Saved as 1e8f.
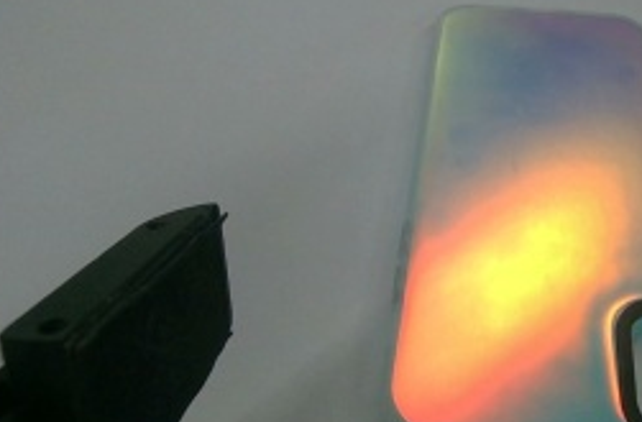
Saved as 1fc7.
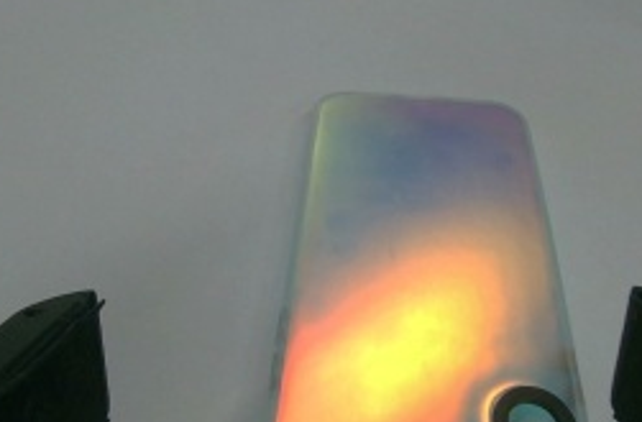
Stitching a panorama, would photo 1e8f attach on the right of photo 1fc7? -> No.
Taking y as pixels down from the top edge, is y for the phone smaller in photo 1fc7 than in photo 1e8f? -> No.
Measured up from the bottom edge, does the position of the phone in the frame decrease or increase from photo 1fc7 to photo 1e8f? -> Increase.
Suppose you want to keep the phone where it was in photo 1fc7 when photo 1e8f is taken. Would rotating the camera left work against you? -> Yes.
